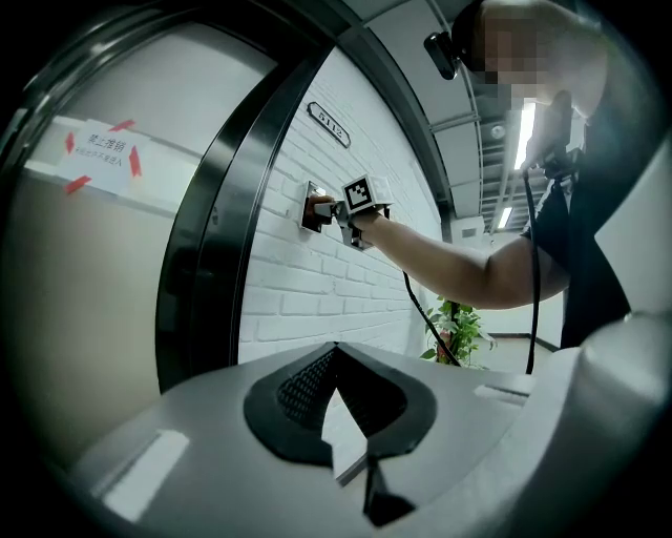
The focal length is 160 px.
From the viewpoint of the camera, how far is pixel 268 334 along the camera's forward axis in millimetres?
356

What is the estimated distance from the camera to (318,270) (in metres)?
0.491

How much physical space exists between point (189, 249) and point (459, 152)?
2.871 meters

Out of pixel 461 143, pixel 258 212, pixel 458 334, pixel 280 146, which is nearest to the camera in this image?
pixel 258 212

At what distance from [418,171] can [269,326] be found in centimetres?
220.5

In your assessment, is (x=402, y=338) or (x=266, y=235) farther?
(x=402, y=338)

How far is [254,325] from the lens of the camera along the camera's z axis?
1.095 feet

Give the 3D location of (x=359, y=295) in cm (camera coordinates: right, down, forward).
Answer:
(9.6, 11.9, 65.1)

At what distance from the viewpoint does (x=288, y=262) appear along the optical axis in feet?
1.352

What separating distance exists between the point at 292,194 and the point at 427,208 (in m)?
2.421

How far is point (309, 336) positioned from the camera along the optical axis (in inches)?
17.72

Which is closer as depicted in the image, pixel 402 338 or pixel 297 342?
pixel 297 342

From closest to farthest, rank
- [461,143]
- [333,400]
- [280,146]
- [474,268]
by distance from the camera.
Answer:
[474,268] → [280,146] → [333,400] → [461,143]

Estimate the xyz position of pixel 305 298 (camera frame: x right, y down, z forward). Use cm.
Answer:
(-9.1, 9.2, 44.8)

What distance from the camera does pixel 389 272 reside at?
2.880ft

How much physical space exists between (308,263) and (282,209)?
168 mm

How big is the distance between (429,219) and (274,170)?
2481 millimetres

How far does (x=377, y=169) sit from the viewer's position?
87.2cm

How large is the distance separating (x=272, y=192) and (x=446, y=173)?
292.4cm

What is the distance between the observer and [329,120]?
548 millimetres

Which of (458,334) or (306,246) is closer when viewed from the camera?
(306,246)

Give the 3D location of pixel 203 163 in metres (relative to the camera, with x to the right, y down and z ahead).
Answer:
(-0.262, -0.204, 0.222)

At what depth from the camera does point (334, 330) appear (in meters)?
0.530
